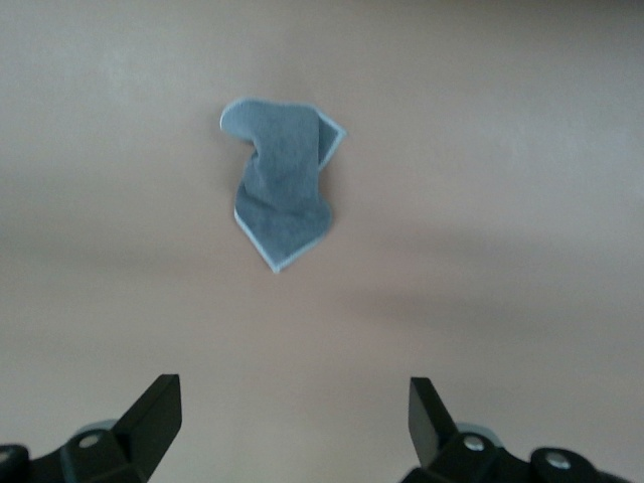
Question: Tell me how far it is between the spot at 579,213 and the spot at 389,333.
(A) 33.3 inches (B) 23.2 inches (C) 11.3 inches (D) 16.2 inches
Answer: C

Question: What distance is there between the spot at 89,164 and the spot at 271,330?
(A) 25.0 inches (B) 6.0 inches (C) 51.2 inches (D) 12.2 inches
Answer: D

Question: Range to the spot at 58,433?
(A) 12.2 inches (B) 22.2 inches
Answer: B

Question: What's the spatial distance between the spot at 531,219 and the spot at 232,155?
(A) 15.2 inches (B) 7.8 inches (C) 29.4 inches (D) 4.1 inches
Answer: A

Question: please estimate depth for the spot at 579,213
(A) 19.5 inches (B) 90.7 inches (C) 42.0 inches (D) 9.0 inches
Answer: A

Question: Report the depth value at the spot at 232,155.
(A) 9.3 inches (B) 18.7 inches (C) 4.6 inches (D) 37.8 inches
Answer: B

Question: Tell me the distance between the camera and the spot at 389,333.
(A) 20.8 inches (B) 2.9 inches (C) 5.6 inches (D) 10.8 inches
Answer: A

